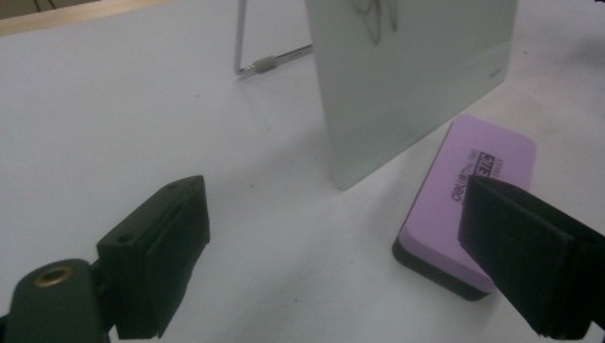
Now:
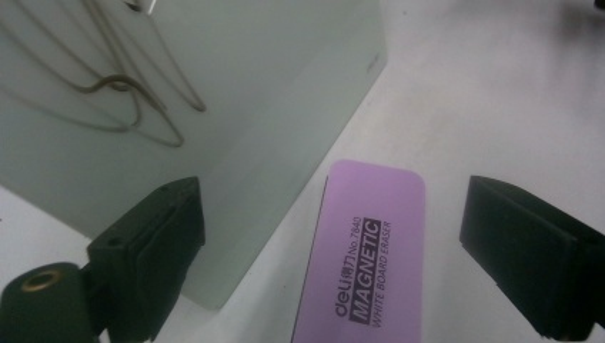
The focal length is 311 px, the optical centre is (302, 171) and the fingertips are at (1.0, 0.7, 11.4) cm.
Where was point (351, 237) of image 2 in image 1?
[469, 159]
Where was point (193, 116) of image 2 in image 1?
[389, 29]
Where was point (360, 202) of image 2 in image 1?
[478, 142]
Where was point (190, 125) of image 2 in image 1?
[386, 34]
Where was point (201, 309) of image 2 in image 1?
[330, 185]
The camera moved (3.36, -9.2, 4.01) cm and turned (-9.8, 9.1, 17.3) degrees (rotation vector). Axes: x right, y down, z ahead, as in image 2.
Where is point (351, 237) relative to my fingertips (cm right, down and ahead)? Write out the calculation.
In image 1: (469, 159)
Lens distortion: small
With the camera's turn undone = (469, 159) rotated by (9.8, -9.1, -17.3) degrees = (397, 67)
Shift in y = 67 - 237 = -170 px
Pixels from centre = 67 - 171 = -104 px
Depth = (focal length * move down - pixels from centre * move ahead) / shift = (311 * (-9.2) - (-104) * 4.01) / (-170) = (-2861.2 - (-417.04)) / (-170) = -2444.16 / (-170) = 14.4 cm
Right of the camera = (x - centre x) * depth / focal length = (351 - 302) * 14.4 / 311 = 2.3 cm
Down from the camera = (y - centre y) * depth / focal length = (237 - 171) * 14.4 / 311 = 3.1 cm
Offset = (right, down, depth) - fingertips = (2.3, 3.1, 14.4) - (1.0, 0.7, 11.4) = (1.3, 2.4, 3.0) cm
Between the fingers? no
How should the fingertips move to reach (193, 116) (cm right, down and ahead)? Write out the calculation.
In image 1: (389, 29)
Lens distortion: small
With the camera's turn undone = (389, 29) rotated by (9.8, -9.1, -17.3) degrees = (287, -51)
Shift in y = -51 - 116 = -167 px
Pixels from centre = -51 - 171 = -222 px
Depth = (focal length * move down - pixels from centre * move ahead) / shift = (311 * (-9.2) - (-222) * 4.01) / (-167) = (-2861.2 - (-890.22)) / (-167) = -1970.98 / (-167) = 11.8 cm
Right of the camera = (x - centre x) * depth / focal length = (193 - 302) * 11.8 / 311 = -4.1 cm
Down from the camera = (y - centre y) * depth / focal length = (116 - 171) * 11.8 / 311 = -2.1 cm
Offset = (right, down, depth) - fingertips = (-4.1, -2.1, 11.8) - (1.0, 0.7, 11.4) = (-5.1, -2.8, 0.4) cm
Between the fingers? no
